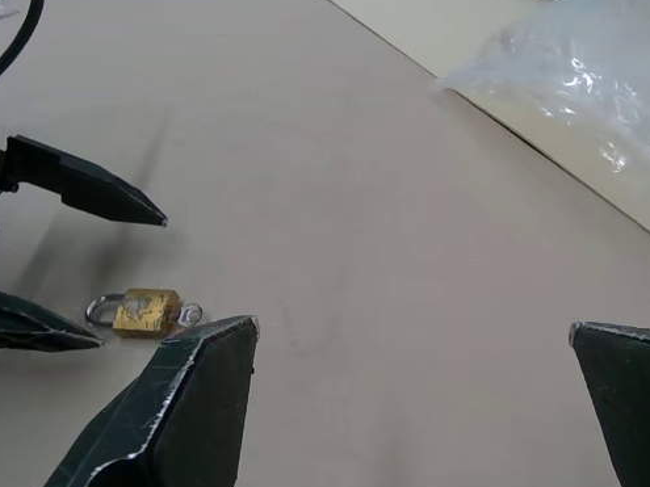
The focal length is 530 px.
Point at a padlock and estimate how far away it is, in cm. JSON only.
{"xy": [146, 313], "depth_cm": 22.7}
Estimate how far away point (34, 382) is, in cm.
21.3
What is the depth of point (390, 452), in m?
0.196
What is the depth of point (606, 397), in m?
0.092
